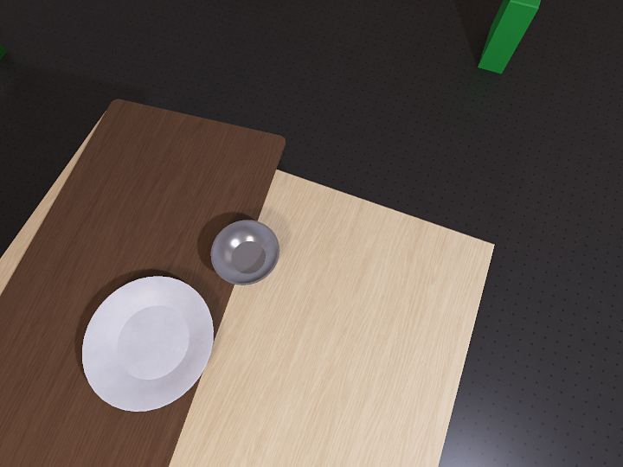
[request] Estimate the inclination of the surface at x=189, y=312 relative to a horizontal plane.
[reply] 26°
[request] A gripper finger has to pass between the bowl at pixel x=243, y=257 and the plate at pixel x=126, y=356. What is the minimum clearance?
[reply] 3.9 cm
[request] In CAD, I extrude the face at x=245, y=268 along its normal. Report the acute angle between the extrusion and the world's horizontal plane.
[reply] 89°
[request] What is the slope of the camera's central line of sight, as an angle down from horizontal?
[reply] 69°
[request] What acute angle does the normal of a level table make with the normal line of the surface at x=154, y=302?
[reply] 22°
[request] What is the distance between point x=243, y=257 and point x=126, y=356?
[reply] 21.3 cm
